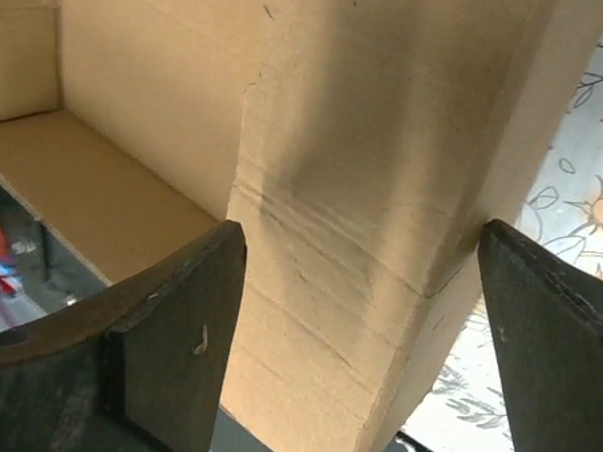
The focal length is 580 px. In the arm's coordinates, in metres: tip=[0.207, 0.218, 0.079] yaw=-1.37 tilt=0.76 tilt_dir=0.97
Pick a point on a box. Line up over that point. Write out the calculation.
Box: pixel (203, 52)
Where the gripper would land: (361, 232)
Gap right in the image ≈ -0.122 m
Gap up in the image ≈ 0.027 m
Image right, in the arm's axes = (cos(yaw), sin(yaw)) = (cos(-1.37), sin(-1.37)) = (0.199, -0.980)
Image up, in the arm's axes = (-sin(yaw), cos(yaw)) = (0.980, 0.199)
Move = gap right × image right + gap up × image up = -0.122 × (0.199, -0.980) + 0.027 × (0.980, 0.199) = (0.002, 0.125) m
Target = tip + move = (0.207, 0.218) + (0.002, 0.125) = (0.209, 0.343) m
Length of the move = √(0.002² + 0.125²) = 0.125 m
Already lined up (within 0.02 m)? 0.125 ≥ 0.02, so no
